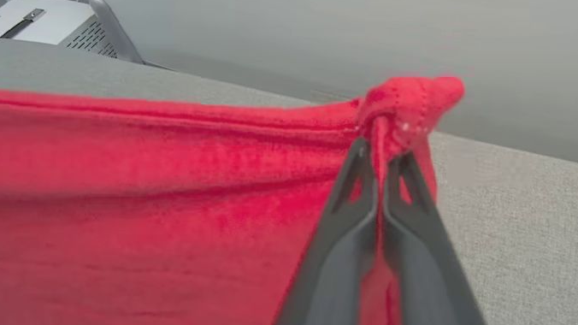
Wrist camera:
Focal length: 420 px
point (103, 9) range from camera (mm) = 849
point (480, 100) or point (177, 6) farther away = point (177, 6)
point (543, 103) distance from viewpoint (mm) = 492
